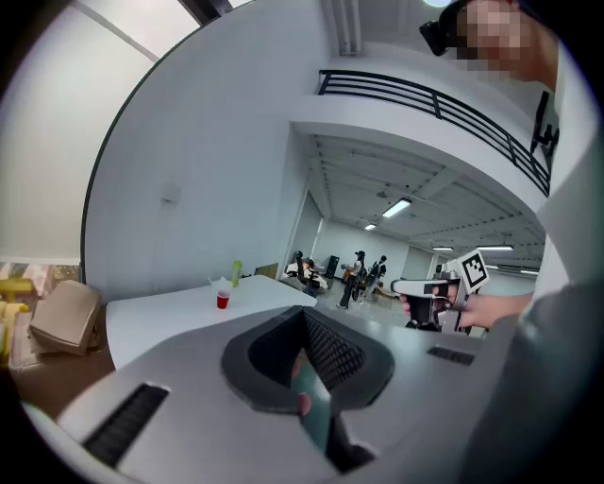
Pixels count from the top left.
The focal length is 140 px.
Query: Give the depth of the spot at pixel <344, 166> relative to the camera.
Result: 236 cm.
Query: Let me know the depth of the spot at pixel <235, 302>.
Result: 72 cm.
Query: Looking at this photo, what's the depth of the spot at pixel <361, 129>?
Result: 110 cm.
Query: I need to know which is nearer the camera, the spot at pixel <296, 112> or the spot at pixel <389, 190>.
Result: The spot at pixel <296, 112>.
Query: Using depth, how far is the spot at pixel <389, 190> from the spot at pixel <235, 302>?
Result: 321 cm.
